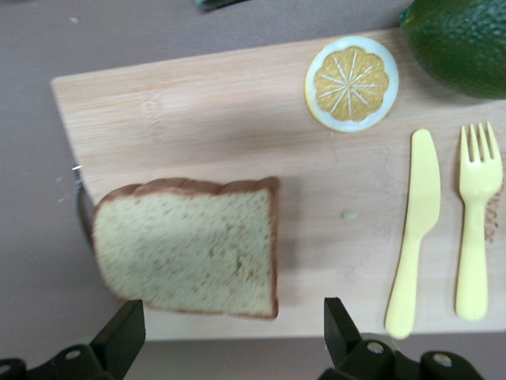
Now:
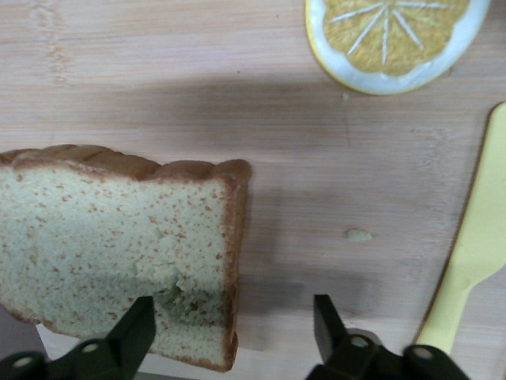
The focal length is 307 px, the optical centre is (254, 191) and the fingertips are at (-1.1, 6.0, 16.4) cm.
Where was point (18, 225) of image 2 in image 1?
[133, 233]
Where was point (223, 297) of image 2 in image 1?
[269, 264]
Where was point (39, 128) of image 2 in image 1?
[142, 170]
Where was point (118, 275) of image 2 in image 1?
[200, 259]
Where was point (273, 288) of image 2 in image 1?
[298, 257]
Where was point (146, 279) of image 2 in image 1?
[219, 259]
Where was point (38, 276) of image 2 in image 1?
[143, 268]
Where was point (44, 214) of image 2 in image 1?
[152, 224]
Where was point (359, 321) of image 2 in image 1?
[357, 273]
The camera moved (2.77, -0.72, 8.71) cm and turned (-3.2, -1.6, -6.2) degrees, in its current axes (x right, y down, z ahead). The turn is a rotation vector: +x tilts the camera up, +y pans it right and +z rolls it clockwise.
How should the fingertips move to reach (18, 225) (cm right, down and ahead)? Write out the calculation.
Match in image 1: (133, 233)
Lens distortion: small
Corrected for the turn = (133, 233) rotated by (3.2, 1.6, 6.2) degrees = (141, 203)
Parallax in x = 141 - 18 = 123 px
Pixels from centre = 141 - 254 = -113 px
Depth = (focal length * move right - pixels from centre * move ahead) / parallax = (307 * 2.77 - (-113) * 8.71) / 123 = (850.39 - (-984.23)) / 123 = 1834.62 / 123 = 14.9 cm
Right of the camera ~ -11.6 cm
Down from the camera ~ 1.7 cm
From the fingertips = (right, down, depth) - fingertips = (-11.6, 1.7, 14.9) - (-1.1, 6.0, 16.4) = (-10.5, -4.3, -1.5) cm
Would the fingertips close on that exact spot? no
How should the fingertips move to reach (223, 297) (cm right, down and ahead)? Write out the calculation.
Match in image 1: (269, 264)
Lens distortion: small
Corrected for the turn = (269, 264) rotated by (3.2, 1.6, 6.2) degrees = (270, 248)
Parallax in y = 248 - 297 = -49 px
Pixels from centre = 248 - 191 = 57 px
Depth = (focal length * move down - pixels from centre * move ahead) / parallax = (307 * (-0.72) - 57 * 8.71) / (-49) = (-221.04 - 496.47) / (-49) = -717.51 / (-49) = 14.6 cm
Right of the camera = (x - centre x) * depth / focal length = (223 - 254) * 14.6 / 307 = -1.5 cm
Down from the camera = (y - centre y) * depth / focal length = (297 - 191) * 14.6 / 307 = 5.0 cm
From the fingertips = (right, down, depth) - fingertips = (-1.5, 5.0, 14.6) - (-1.1, 6.0, 16.4) = (-0.4, -1.0, -1.8) cm
Would the fingertips close on that exact spot? maybe
